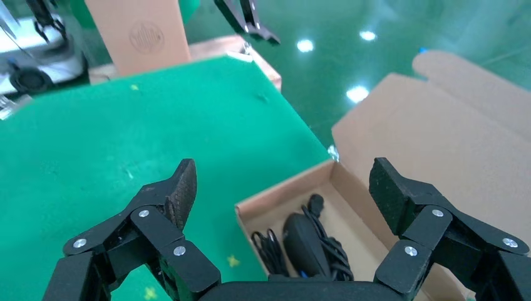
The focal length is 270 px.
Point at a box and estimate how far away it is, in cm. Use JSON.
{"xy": [141, 27], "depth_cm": 123.9}
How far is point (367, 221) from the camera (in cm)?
41.5
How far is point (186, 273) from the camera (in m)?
0.074
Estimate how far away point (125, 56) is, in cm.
130.8
